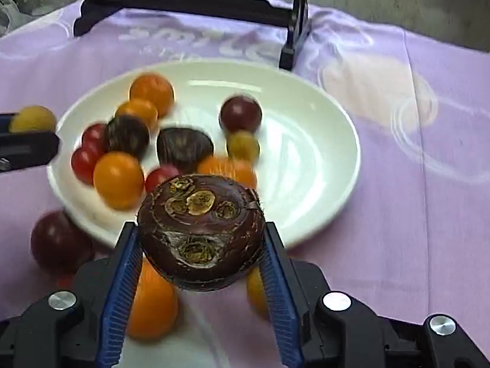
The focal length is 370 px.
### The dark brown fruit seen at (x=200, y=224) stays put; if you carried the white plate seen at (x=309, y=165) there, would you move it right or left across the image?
Left

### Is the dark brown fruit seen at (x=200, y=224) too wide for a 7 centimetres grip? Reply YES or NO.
NO

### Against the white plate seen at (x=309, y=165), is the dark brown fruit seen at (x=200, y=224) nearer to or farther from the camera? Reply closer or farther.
Closer

